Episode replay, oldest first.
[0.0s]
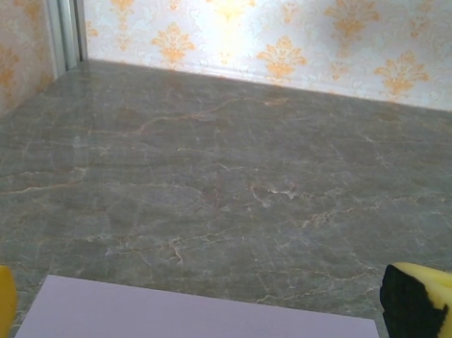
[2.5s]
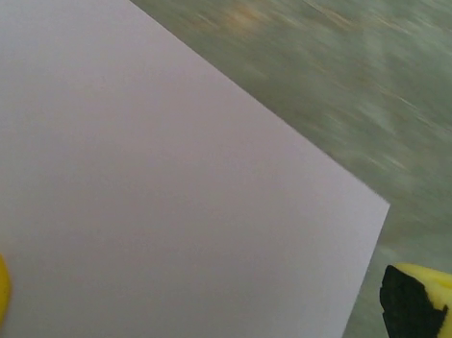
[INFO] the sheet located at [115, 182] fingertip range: 4 cm.
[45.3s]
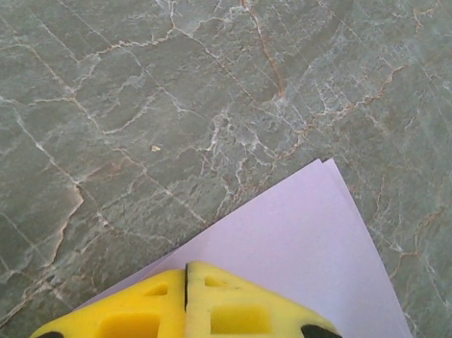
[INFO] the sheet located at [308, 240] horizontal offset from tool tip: 4 cm right.
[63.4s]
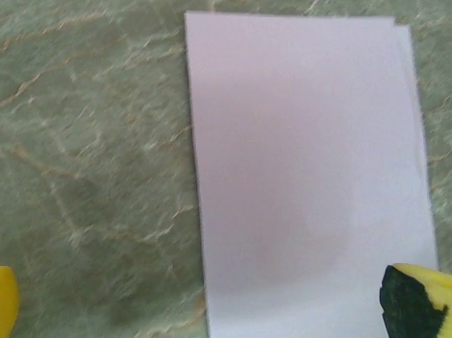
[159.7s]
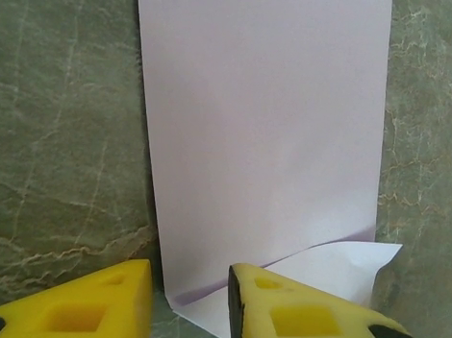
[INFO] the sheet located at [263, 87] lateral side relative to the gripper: Right.
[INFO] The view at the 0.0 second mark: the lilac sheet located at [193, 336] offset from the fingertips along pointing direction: 7 cm.
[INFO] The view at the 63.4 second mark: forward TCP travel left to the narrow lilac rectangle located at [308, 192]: 5 cm.
